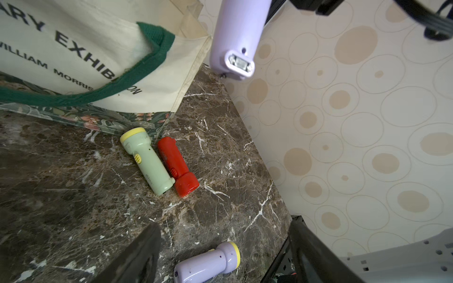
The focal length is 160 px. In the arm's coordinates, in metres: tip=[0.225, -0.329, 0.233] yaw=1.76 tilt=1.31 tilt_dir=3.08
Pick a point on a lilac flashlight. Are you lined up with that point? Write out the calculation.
Lilac flashlight: at (241, 20)
Where the gripper would land, going straight down: (114, 269)
Gap right in the picture ~ -0.043 m (measured in the arm's xy plane; from this camera angle, the point appears right of the landing spot)
Gap up in the picture ~ 0.106 m
Picture right, in the arm's axes = (cos(yaw), sin(yaw)) = (cos(1.76), sin(1.76)) = (-0.188, 0.982)
Picture up, in the arm's axes = (-sin(yaw), cos(yaw)) = (-0.982, -0.188)
Move = gap right * picture right + gap up * picture up = -0.043 * (-0.188, 0.982) + 0.106 * (-0.982, -0.188) = (-0.096, -0.062) m
New position = tip + move = (0.225, -0.329) + (-0.096, -0.062) = (0.129, -0.391) m
Distance to move = sqrt((-0.096)**2 + (-0.062)**2) = 0.114 m
Lined up (within 0.02 m)? 0.114 >= 0.02, so no
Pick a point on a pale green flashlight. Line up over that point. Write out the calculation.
Pale green flashlight: at (136, 140)
Where the gripper would land, going straight down: (114, 269)
Gap right in the picture ~ -0.048 m (measured in the arm's xy plane; from this camera angle, the point appears right of the landing spot)
Gap up in the picture ~ 0.166 m
Picture right, in the arm's axes = (cos(yaw), sin(yaw)) = (cos(1.76), sin(1.76)) = (-0.188, 0.982)
Picture up, in the arm's axes = (-sin(yaw), cos(yaw)) = (-0.982, -0.188)
Move = gap right * picture right + gap up * picture up = -0.048 * (-0.188, 0.982) + 0.166 * (-0.982, -0.188) = (-0.154, -0.078) m
New position = tip + move = (0.225, -0.329) + (-0.154, -0.078) = (0.071, -0.407) m
Distance to move = sqrt((-0.154)**2 + (-0.078)**2) = 0.173 m
Lined up before the move (within 0.02 m)? 0.173 >= 0.02, so no
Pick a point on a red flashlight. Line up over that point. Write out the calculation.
Red flashlight: at (186, 184)
Where the gripper would land, going straight down: (114, 269)
Gap right in the picture ~ 0.064 m
Gap up in the picture ~ 0.126 m
Picture right, in the arm's axes = (cos(yaw), sin(yaw)) = (cos(1.76), sin(1.76)) = (-0.188, 0.982)
Picture up, in the arm's axes = (-sin(yaw), cos(yaw)) = (-0.982, -0.188)
Move = gap right * picture right + gap up * picture up = 0.064 * (-0.188, 0.982) + 0.126 * (-0.982, -0.188) = (-0.136, 0.039) m
New position = tip + move = (0.225, -0.329) + (-0.136, 0.039) = (0.089, -0.290) m
Distance to move = sqrt((-0.136)**2 + 0.039**2) = 0.141 m
Lined up before the move (within 0.02 m)? 0.141 >= 0.02, so no
